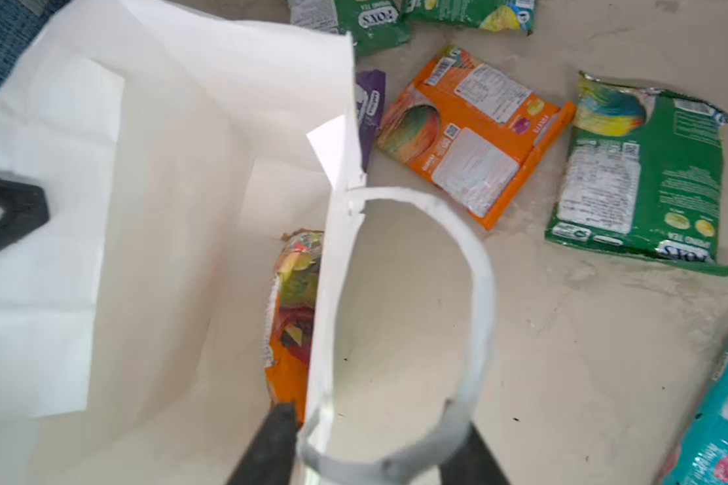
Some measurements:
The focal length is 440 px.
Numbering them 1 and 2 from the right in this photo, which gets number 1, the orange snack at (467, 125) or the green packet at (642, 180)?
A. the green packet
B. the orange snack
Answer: A
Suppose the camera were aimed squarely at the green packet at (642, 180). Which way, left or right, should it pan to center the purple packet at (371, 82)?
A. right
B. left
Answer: B
